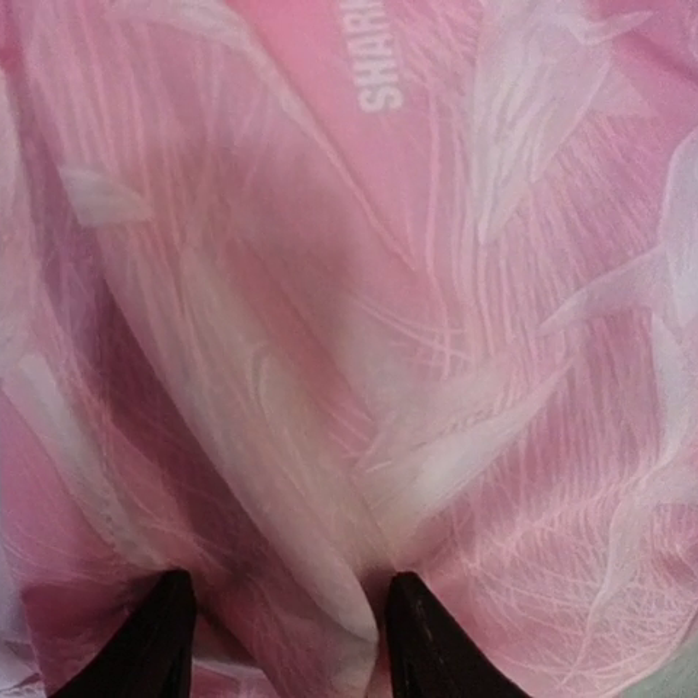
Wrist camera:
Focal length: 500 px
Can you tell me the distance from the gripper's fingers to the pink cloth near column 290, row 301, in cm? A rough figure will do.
6 cm

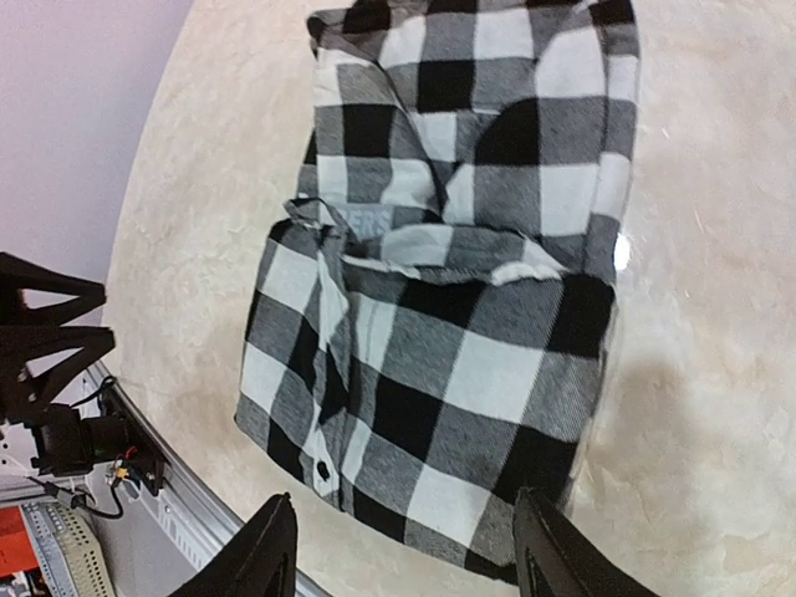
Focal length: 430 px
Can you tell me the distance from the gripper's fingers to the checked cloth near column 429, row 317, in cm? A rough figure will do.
13 cm

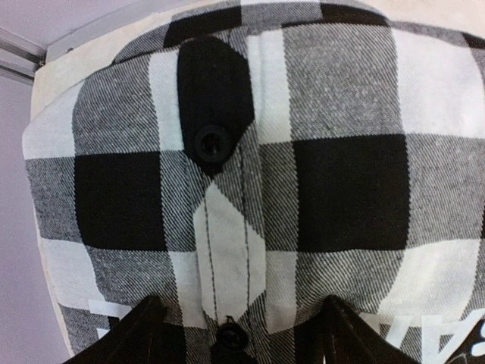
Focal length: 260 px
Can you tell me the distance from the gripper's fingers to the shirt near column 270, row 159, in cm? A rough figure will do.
6 cm

